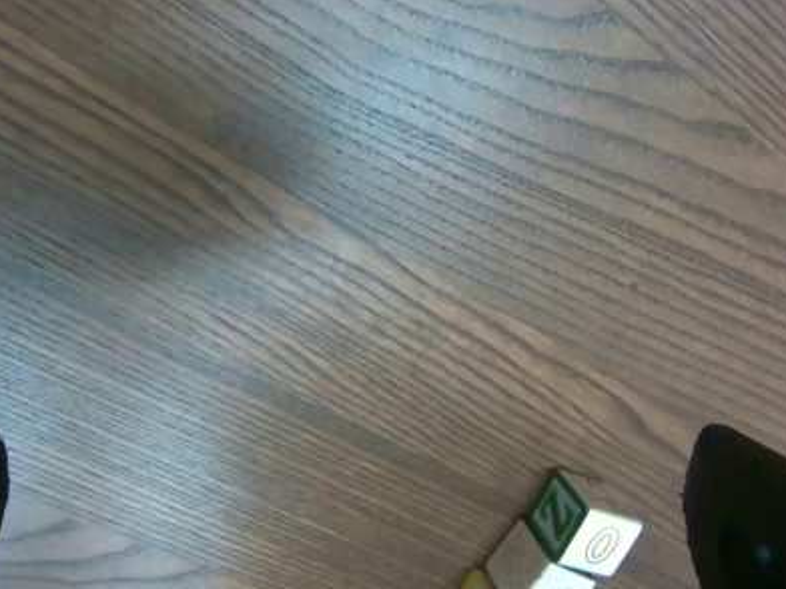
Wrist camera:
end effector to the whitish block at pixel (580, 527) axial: 12.2cm
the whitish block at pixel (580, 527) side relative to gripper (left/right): right
